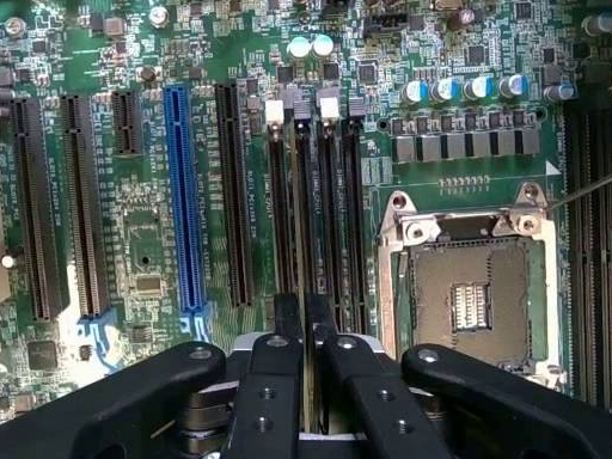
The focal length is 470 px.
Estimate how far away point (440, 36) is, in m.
0.194
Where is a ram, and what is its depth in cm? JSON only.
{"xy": [299, 226], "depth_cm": 19.5}
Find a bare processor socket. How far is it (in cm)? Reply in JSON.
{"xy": [475, 298], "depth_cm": 20.0}
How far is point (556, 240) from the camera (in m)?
0.201
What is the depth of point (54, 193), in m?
0.195
